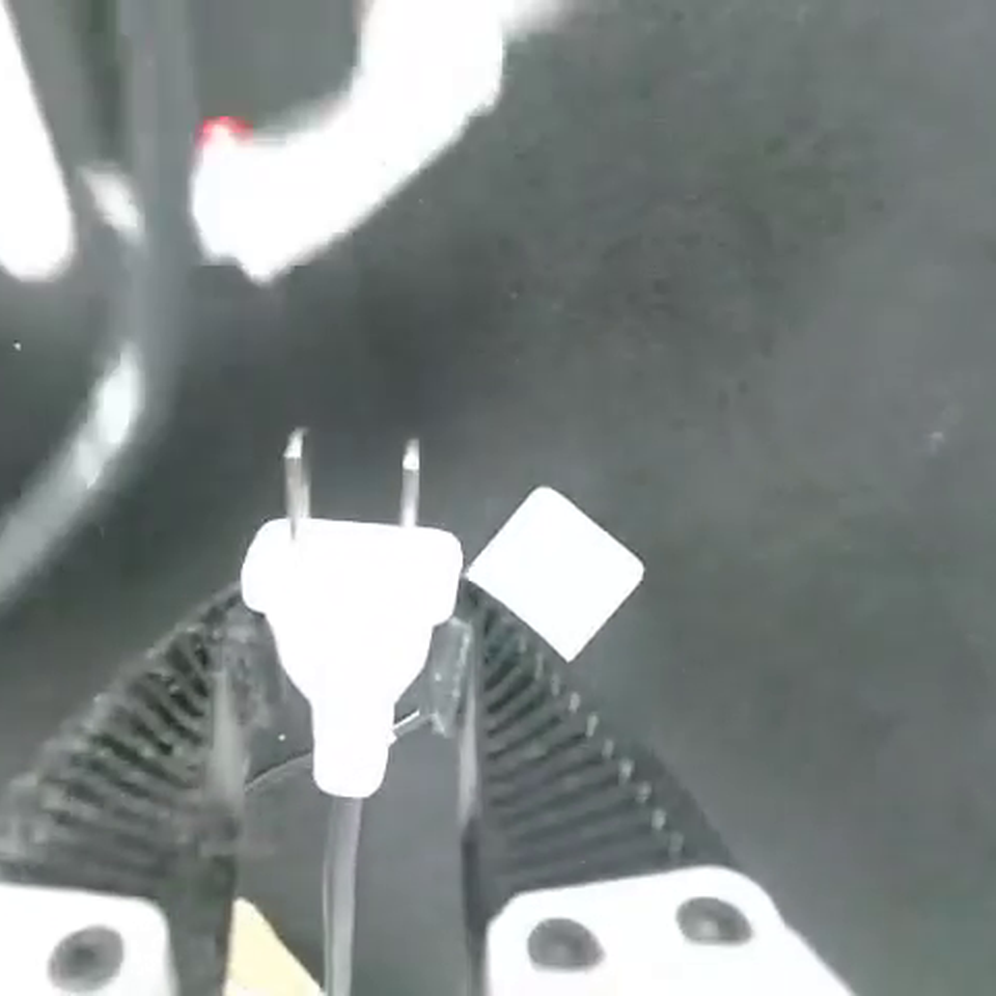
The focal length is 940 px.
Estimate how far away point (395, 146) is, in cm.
21.7
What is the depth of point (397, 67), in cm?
21.3
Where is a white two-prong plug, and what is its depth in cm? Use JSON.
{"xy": [351, 606], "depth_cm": 12.3}
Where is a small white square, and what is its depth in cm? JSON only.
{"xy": [555, 567], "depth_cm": 24.0}
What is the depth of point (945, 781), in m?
0.259
